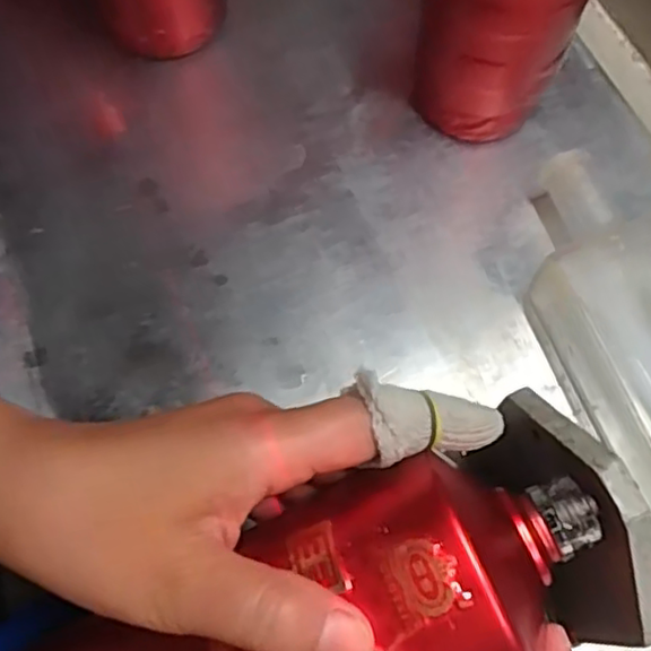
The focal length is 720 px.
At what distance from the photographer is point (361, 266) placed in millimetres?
404

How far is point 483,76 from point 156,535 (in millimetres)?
286

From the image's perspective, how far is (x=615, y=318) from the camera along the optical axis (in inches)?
13.49

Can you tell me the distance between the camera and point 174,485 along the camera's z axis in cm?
21.0

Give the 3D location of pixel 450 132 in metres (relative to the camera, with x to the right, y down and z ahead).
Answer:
(0.075, -0.116, 0.427)

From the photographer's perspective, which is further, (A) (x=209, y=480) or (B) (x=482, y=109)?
(B) (x=482, y=109)

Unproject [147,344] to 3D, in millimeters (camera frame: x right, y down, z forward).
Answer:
(-95, 9, 388)

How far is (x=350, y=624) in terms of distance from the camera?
0.667 ft

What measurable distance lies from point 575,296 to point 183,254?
210 mm

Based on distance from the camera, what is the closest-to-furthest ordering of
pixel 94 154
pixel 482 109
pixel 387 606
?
pixel 387 606, pixel 482 109, pixel 94 154

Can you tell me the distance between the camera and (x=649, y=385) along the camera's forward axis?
1.086 feet

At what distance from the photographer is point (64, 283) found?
400 millimetres

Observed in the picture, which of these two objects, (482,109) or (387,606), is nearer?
(387,606)

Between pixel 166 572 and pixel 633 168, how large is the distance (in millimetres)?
363

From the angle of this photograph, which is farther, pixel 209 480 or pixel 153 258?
pixel 153 258

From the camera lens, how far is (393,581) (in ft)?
0.69

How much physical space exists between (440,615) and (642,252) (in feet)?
0.73

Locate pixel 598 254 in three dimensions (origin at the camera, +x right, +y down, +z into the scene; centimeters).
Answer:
(13.4, -3.5, 35.1)

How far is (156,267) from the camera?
1.321ft

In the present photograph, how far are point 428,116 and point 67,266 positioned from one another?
22.8cm

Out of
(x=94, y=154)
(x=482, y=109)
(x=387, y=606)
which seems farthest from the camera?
(x=94, y=154)

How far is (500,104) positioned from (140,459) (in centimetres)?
28.7

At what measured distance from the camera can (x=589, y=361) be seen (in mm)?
341
